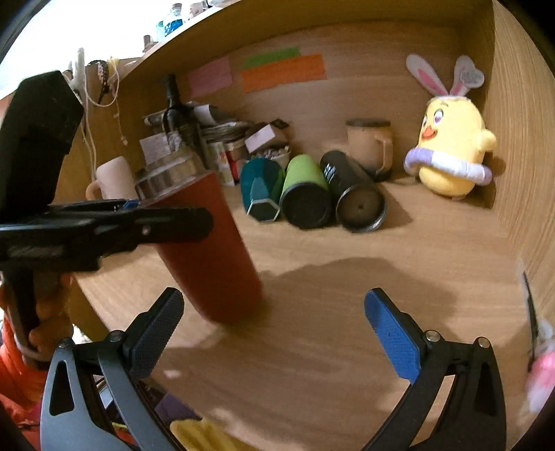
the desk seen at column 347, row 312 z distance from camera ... 160 millimetres.
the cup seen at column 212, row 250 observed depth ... 128 millimetres.
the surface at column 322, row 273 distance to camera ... 206 millimetres.
